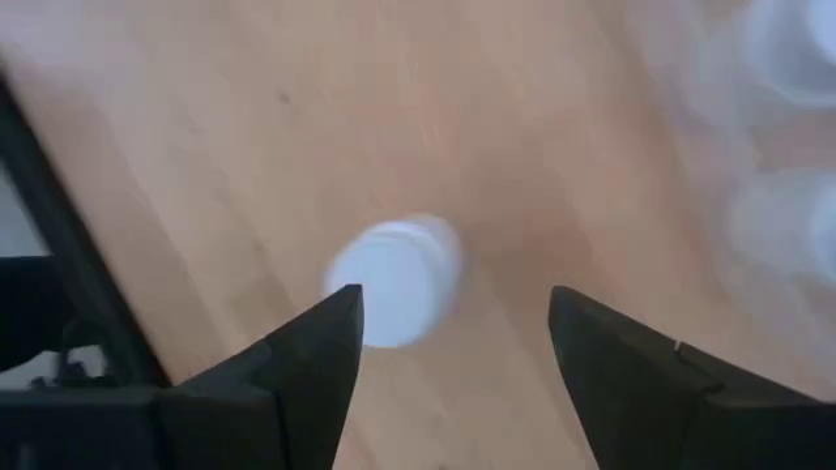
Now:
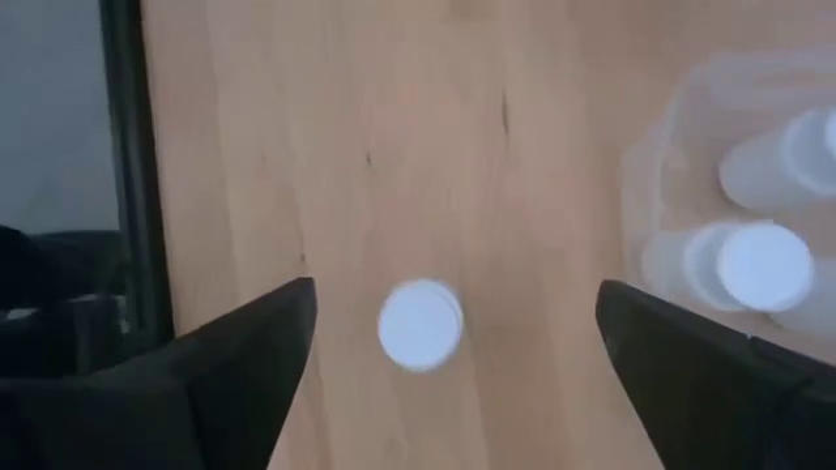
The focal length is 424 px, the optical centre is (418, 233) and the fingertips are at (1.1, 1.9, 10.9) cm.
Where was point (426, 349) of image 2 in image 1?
[403, 316]
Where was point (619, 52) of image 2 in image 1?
out of view
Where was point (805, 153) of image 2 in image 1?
out of view
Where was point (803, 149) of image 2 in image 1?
out of view
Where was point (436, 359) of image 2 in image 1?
[420, 325]
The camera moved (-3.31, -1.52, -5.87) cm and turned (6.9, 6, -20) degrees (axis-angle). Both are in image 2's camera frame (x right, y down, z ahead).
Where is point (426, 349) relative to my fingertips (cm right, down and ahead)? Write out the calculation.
Same point in image 1: (403, 316)
Lens distortion: small
Without the rotation = (403, 316) rotated by (-6.9, -6, 20) degrees = (320, 352)
Disparity in x = 320 − 426 = -106 px
Pixels from centre = 320 − 418 = -98 px
Depth = (focal length × move right − pixels from centre × move ahead) / disparity = (424 × (-3.31) − (-98) × (-5.87)) / (-106) = (-1403.44 − 575.26) / (-106) = -1978.7 / (-106) = 18.7 cm
Right of the camera = (x − centre x) × depth / focal length = (426 − 418) × 18.7 / 424 = 0.4 cm
Down from the camera = (y − centre y) × depth / focal length = (349 − 233) × 18.7 / 424 = 5.1 cm
From the fingertips = (right, down, depth) − fingertips = (0.4, 5.1, 18.7) − (1.1, 1.9, 10.9) = (-0.7, 3.2, 7.8) cm
Between the fingers? no
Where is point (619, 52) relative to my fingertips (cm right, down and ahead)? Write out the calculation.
Same point in image 1: out of view, so can't triangulate
Depth by eye ≈ 24.8 cm
Right of the camera ≈ 11.9 cm
Down from the camera ≈ -10.7 cm
From the fingertips = (right, down, depth) − fingertips = (11.9, -10.7, 24.8) − (1.1, 1.9, 10.9) = (10.8, -12.6, 13.9) cm
Between the fingers? no
